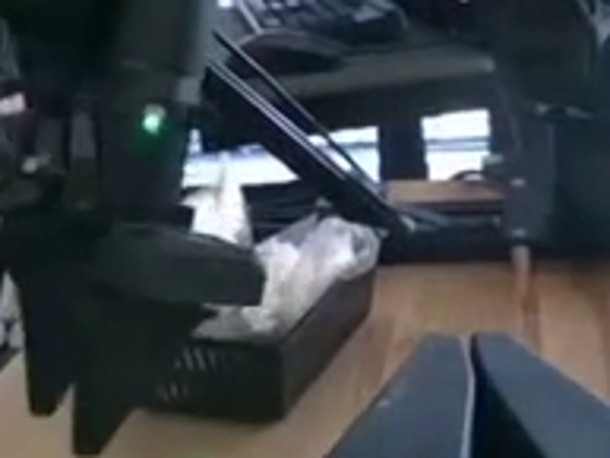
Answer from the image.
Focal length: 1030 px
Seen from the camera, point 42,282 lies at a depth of 17.5 inches.
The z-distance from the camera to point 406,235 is 27.8 inches.
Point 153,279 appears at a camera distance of 14.0 inches.
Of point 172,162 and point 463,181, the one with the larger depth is point 463,181.
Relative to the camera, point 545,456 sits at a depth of 2.9 inches.
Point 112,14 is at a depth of 15.6 inches.
